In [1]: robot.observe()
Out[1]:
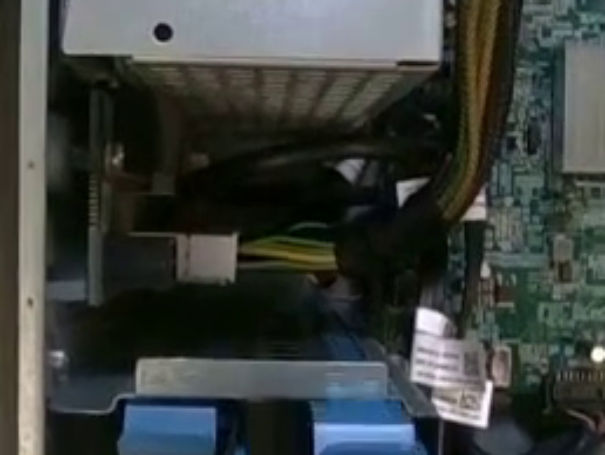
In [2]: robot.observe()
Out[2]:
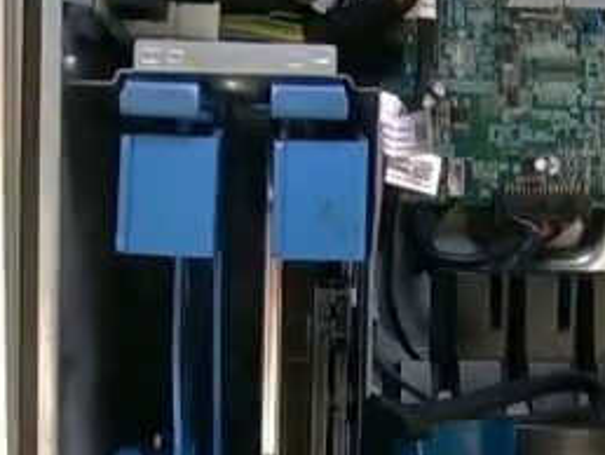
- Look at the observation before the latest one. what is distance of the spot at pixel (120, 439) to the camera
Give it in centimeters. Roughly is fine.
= 16
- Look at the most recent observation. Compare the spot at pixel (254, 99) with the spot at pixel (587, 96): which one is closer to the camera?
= spot at pixel (254, 99)
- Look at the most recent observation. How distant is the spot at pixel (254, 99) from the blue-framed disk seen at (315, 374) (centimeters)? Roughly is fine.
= 7
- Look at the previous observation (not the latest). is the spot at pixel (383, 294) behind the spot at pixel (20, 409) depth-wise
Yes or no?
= Yes
